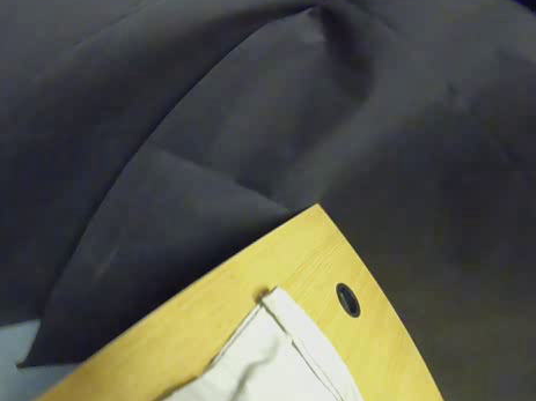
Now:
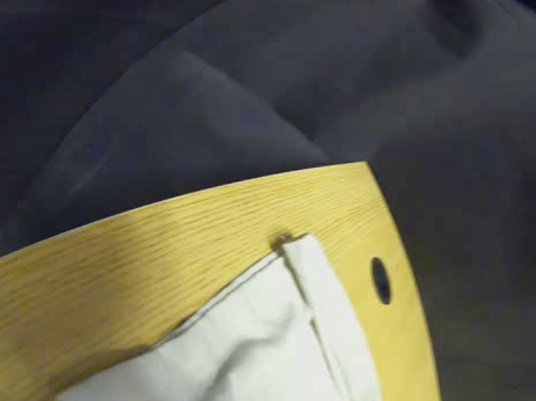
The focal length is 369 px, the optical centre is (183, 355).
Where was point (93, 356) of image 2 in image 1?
[171, 386]
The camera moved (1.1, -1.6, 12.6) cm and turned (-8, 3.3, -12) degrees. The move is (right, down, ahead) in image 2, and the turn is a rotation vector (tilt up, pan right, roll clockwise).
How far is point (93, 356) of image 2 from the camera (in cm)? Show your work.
Match in image 1: (171, 386)
Lens distortion: small
With the camera's turn undone = (171, 386) rotated by (8, -3.3, 12) degrees = (149, 329)
Parallax in x = 149 - 93 = 56 px
Pixels from centre = 149 - 183 = -34 px
Depth = (focal length * move right - pixels from centre * move ahead) / parallax = (369 * 1.1 - (-34) * 12.6) / 56 = (405.9 - (-428.4)) / 56 = 834.3 / 56 = 14.9 cm
